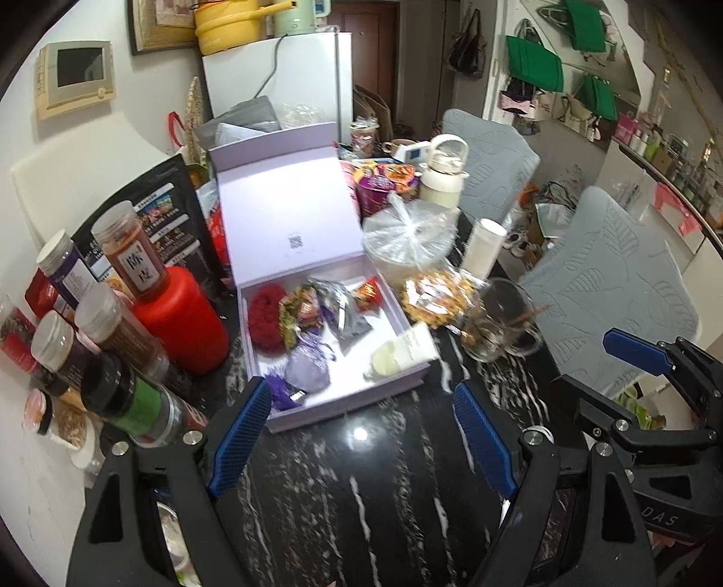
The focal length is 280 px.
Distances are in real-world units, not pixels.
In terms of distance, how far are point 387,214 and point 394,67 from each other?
372.0 cm

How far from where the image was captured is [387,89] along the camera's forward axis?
2936mm

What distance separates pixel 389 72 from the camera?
2.71m

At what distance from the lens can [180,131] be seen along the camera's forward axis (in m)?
0.61

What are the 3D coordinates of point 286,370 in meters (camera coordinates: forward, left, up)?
(0.354, 0.097, -0.086)

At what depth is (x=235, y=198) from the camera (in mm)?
418

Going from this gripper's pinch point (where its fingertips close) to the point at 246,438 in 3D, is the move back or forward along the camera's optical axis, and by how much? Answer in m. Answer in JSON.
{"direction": "back", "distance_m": 0.045}

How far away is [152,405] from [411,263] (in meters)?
0.39

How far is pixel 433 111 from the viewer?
8.301 feet

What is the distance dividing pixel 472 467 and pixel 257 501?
28.4cm

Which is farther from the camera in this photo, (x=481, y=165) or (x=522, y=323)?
(x=481, y=165)

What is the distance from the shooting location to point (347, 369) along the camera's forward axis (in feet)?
1.28

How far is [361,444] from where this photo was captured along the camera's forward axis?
0.33m

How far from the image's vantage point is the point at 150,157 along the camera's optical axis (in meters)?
0.39

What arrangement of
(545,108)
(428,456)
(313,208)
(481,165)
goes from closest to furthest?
(428,456), (313,208), (481,165), (545,108)

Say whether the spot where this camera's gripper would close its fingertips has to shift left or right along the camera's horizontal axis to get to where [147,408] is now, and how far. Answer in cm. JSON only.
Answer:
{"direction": "left", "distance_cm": 22.2}

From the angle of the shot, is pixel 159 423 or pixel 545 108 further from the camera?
pixel 545 108

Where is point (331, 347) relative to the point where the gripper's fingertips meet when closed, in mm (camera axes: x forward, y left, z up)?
(281, 42, -28)

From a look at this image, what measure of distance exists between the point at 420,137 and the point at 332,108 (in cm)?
263.5

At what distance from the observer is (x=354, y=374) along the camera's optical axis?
386 mm

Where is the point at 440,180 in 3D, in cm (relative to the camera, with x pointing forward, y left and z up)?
(54.1, -17.5, 27.2)

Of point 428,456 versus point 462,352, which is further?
point 462,352

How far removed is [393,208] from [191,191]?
34.0 centimetres

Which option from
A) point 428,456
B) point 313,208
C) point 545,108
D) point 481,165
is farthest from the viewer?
point 545,108

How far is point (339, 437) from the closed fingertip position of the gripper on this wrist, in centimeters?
24.7

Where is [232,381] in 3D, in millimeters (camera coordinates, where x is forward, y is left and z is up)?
(378, 193, -115)

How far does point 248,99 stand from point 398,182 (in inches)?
26.56
